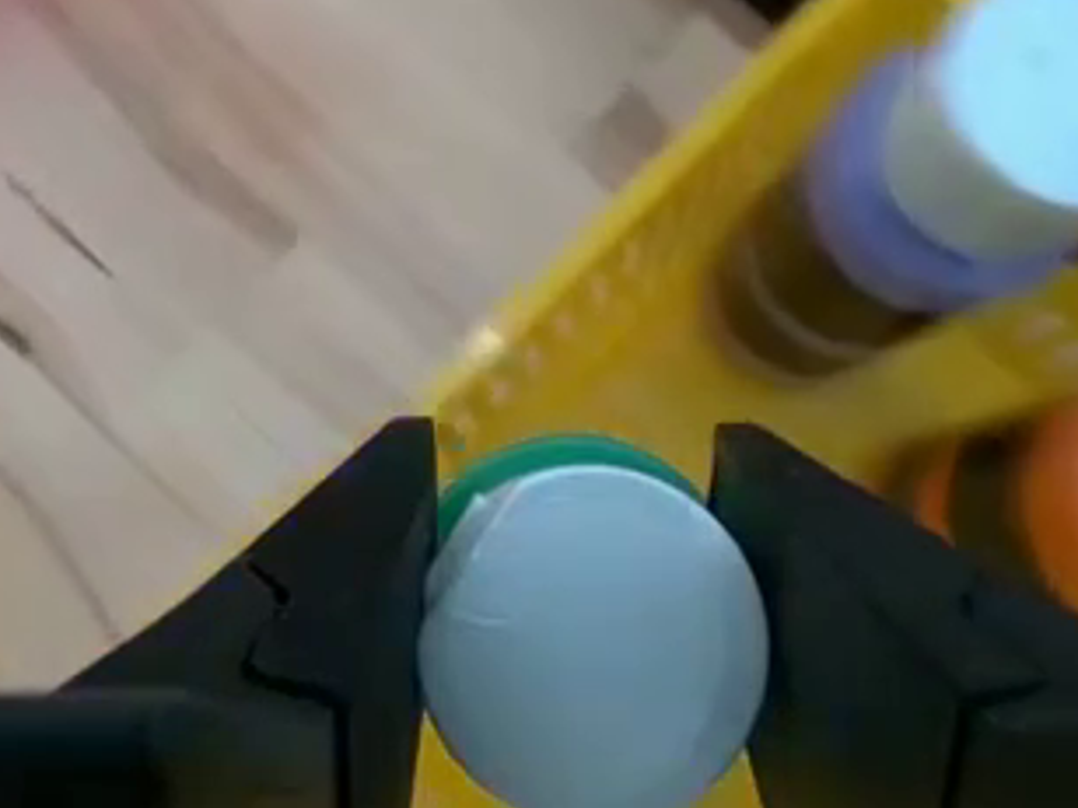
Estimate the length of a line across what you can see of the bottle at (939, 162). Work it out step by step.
Physical span ≈ 3.2 cm
Edge pixels: (875, 72), (1029, 289)
Span in pixels = sqrt((1029 - 875)^2 + (289 - 72)^2) = 266 px
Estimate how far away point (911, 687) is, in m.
0.07
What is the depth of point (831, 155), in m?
0.15
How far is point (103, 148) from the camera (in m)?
0.22
